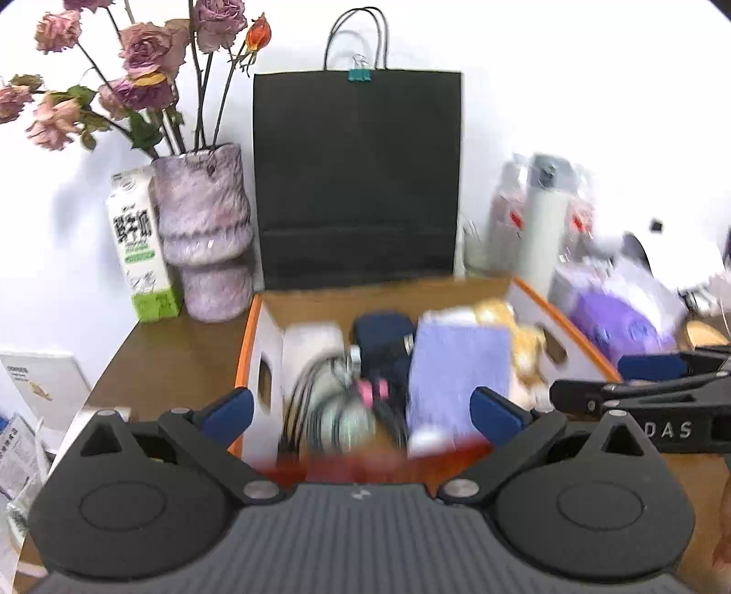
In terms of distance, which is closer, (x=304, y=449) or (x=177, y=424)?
(x=177, y=424)

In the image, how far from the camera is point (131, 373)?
1.176 feet

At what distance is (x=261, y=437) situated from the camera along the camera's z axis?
0.25 metres

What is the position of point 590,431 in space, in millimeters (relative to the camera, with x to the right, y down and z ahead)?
(63, 35, 75)

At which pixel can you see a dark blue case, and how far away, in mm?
(384, 338), 366 mm

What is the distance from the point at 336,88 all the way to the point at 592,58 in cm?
48.3

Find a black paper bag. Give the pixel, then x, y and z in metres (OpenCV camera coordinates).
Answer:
(357,182), at (-0.008, -0.148, 0.392)

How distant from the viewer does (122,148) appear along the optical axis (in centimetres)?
41.6

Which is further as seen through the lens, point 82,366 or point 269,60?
point 82,366

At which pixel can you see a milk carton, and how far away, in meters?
[136, 246], 0.405 meters

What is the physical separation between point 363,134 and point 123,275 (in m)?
0.50

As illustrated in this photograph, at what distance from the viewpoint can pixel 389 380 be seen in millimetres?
307

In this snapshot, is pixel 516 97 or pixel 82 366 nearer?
pixel 516 97

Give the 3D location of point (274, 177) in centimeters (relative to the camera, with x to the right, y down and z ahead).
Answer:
(-10.6, -15.3, 37.8)

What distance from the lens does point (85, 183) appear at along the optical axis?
0.43 meters

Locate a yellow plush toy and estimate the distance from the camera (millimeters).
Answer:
(521, 338), 333 millimeters

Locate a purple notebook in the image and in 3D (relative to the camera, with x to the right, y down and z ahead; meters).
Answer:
[457, 365], at (0.088, 0.056, 0.310)

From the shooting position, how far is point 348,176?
0.39m

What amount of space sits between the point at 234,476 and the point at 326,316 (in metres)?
0.34

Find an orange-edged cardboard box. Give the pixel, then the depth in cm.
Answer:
(246, 347), 29.5 cm

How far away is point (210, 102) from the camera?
39.6 centimetres

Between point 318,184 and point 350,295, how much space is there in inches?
5.47

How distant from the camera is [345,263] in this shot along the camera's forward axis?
439mm
